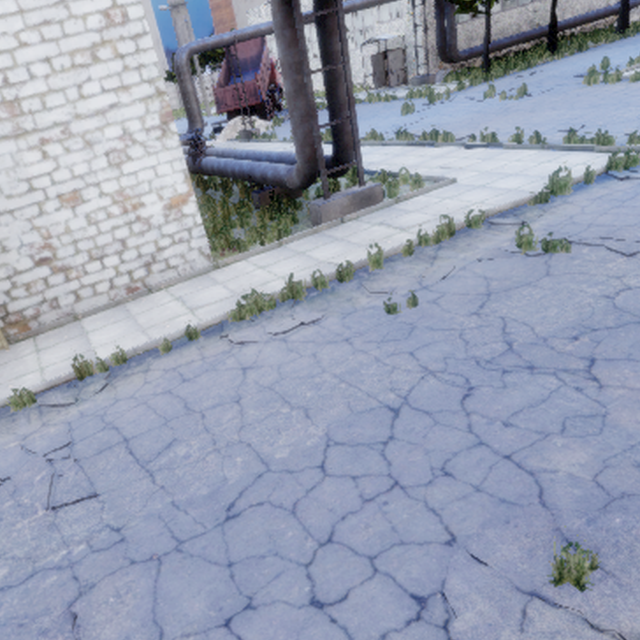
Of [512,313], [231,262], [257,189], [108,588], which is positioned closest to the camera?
[108,588]

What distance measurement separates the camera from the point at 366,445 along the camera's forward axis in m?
6.14

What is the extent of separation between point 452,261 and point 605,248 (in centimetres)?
233

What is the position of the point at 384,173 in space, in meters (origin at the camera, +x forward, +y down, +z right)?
(17.23, -4.01, 1.70)

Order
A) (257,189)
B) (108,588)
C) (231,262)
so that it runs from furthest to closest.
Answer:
(257,189)
(231,262)
(108,588)

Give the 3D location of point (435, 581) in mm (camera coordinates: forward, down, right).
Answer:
(4365, 2098, 915)

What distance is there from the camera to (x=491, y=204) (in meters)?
13.4

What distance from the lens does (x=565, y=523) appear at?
15.4ft

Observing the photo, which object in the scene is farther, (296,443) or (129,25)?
(129,25)

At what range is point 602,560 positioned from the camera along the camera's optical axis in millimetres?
4360

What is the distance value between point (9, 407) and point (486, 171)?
1305cm

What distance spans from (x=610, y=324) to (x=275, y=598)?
5.60 m

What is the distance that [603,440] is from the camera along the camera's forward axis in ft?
18.5

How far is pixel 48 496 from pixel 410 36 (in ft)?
136

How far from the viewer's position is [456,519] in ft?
16.2

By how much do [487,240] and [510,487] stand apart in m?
6.95

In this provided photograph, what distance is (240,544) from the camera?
503 centimetres

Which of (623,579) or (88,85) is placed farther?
(88,85)

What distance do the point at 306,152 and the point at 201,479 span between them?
394 inches

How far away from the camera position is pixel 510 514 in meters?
4.92

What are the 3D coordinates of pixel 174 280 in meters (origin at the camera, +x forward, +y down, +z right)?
(12.68, -0.84, -3.31)

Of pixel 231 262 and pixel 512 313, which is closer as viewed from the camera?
pixel 512 313

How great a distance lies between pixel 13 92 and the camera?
10.7m
